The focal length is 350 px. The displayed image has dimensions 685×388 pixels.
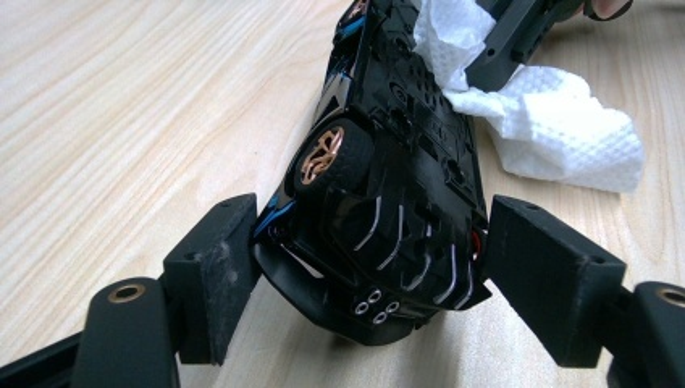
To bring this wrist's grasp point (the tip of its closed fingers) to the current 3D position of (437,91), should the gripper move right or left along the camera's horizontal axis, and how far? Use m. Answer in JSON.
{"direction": "right", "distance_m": 0.023}

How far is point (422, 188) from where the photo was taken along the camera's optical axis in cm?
8.3

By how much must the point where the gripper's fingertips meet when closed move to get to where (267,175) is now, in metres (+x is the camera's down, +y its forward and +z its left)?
(-0.016, 0.045, 0.044)

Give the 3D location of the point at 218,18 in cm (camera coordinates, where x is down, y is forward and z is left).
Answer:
(-11.8, 23.3, 8.3)

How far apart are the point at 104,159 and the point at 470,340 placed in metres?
0.174

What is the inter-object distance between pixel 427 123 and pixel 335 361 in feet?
0.266

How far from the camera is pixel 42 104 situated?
0.183 metres

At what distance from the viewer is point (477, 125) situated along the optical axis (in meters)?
0.178

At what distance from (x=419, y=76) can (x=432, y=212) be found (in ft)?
0.167

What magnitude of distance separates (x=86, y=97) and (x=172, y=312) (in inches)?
7.13

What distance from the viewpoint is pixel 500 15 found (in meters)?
0.141

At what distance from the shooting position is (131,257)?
13.5 centimetres

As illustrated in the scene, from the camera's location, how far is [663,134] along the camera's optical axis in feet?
0.583

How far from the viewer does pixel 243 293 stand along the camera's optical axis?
79 millimetres

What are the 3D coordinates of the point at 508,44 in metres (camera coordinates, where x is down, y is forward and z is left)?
(-0.058, 0.134, -0.064)

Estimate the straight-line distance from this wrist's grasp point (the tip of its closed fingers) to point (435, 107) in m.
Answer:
0.040

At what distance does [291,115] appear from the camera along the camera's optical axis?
18.1 centimetres

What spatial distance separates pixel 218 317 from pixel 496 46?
13.3 centimetres

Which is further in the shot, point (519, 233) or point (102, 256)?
point (102, 256)

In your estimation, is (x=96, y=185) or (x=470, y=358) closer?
(x=470, y=358)

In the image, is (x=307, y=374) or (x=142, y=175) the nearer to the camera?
(x=307, y=374)

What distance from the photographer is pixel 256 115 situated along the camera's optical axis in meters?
0.181

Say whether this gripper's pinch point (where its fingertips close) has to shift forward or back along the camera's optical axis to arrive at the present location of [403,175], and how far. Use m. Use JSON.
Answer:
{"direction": "back", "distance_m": 0.032}

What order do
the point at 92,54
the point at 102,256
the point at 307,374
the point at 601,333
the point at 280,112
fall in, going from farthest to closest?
the point at 92,54, the point at 280,112, the point at 102,256, the point at 307,374, the point at 601,333

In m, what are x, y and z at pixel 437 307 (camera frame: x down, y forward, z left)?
(0.027, 0.082, -0.022)

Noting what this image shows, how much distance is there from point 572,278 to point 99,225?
16.3 cm

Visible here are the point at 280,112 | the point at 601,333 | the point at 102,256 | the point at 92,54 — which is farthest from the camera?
the point at 92,54
